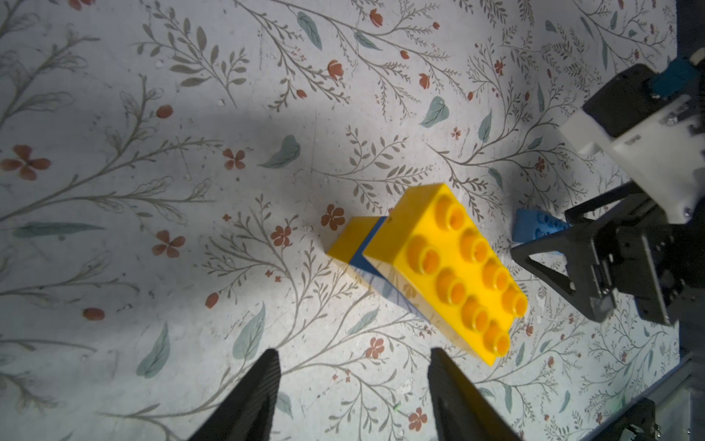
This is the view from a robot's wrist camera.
Query: In gripper-forward terms, how far away is the blue toy block at (534, 224) from the tips? Say it as you would aloud.
Result: one hundred forty-three millimetres
Query: left/right + up/down from the gripper axis to the yellow brick at (429, 250)
Say it as you would aloud.
Result: twenty-four millimetres to the right; forty-six millimetres up
Query: Estimate depth: the yellow brick at (429, 250). Say it as you would aloud.
Result: seventy-six millimetres
Query: How far must I translate sideways so my jaws align with the blue toy block at (534, 224)? Say it as you would aloud.
Result: one hundred seventy-two millimetres to the right
